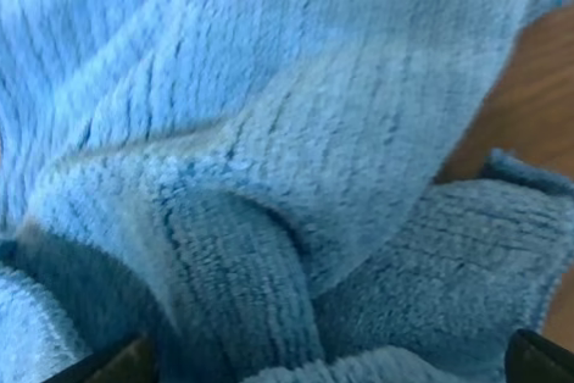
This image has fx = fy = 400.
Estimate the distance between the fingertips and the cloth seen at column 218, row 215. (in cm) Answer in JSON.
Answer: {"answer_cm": 4.8}
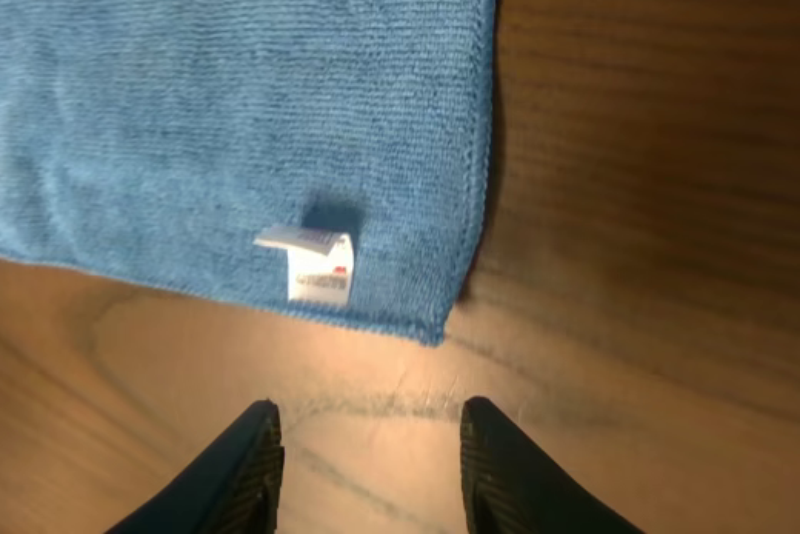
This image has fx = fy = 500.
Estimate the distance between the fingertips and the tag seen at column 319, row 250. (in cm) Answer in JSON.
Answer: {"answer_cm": 5.3}
